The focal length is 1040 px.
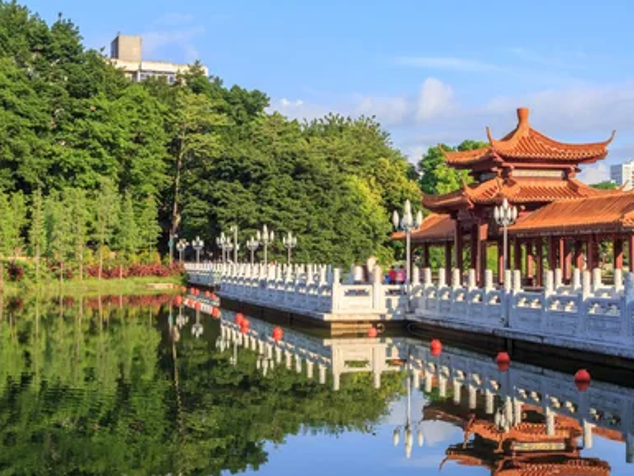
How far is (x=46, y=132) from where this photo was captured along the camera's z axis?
210 feet

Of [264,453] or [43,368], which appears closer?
[264,453]

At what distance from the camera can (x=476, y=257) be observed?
37217mm

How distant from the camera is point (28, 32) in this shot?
6613 cm

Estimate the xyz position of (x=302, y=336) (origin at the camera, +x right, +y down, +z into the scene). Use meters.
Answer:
(-0.43, 2.86, 30.20)

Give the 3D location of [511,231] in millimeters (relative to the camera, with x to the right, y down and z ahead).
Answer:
(6682, -225, 35572)

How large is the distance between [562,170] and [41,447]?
28.7 metres

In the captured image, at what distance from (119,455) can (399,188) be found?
2450 inches

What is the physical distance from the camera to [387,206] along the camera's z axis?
246 ft

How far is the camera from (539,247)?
36.5 meters

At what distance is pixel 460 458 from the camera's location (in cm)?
1246

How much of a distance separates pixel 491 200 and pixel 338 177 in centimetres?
2863

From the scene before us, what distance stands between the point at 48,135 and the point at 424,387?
49.2 m

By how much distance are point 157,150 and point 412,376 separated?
51.6m

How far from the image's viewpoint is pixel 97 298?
5053 cm

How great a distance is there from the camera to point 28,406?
1632 cm

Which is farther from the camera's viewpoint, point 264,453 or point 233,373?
point 233,373

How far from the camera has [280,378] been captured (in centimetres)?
2023

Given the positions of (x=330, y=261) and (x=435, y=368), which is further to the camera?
(x=330, y=261)

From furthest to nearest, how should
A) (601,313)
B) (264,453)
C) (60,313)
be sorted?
1. (60,313)
2. (601,313)
3. (264,453)

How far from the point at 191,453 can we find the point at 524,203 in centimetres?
2560

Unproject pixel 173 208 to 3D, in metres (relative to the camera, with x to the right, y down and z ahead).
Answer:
(-10.07, -2.09, 73.30)

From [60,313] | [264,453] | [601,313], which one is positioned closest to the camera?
[264,453]
